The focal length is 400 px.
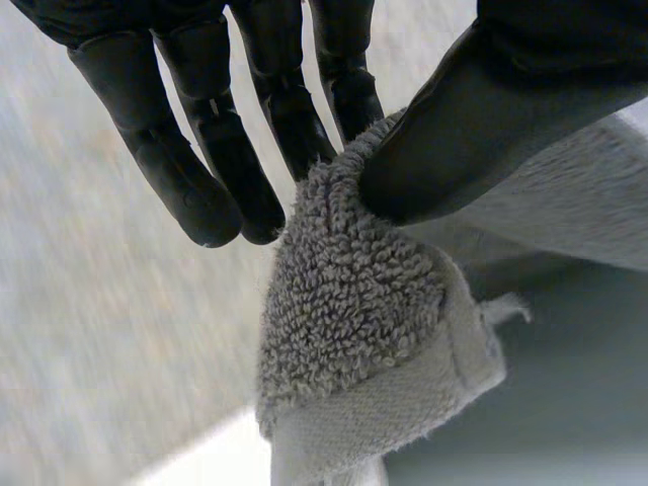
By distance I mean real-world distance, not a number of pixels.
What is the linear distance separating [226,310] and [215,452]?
17.6 centimetres

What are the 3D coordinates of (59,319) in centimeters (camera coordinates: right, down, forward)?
(-32.4, 8.9, 48.0)

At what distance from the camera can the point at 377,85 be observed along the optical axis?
0.63 m

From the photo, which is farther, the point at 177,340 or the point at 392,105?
the point at 392,105

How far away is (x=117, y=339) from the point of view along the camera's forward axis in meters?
0.50

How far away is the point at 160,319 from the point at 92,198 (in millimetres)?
174

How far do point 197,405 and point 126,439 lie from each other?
0.09 metres

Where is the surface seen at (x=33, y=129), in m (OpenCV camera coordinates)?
(-0.352, -0.142, 0.476)

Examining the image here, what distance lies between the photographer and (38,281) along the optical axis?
1.558ft

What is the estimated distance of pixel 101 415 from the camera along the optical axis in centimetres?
49.0

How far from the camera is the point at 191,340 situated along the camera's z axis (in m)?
0.53

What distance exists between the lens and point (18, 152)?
1.545 feet

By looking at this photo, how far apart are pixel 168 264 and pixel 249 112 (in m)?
0.24

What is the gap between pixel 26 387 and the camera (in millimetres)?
467

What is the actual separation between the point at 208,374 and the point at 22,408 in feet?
0.69

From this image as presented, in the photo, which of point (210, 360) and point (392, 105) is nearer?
point (210, 360)

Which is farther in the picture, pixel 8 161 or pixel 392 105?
pixel 392 105

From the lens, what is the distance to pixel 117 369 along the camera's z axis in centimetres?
49.8

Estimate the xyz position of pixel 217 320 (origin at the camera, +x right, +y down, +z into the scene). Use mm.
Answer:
(-146, 100, 538)

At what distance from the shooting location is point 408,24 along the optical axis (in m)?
0.65

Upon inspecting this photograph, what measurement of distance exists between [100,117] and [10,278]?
0.22 metres
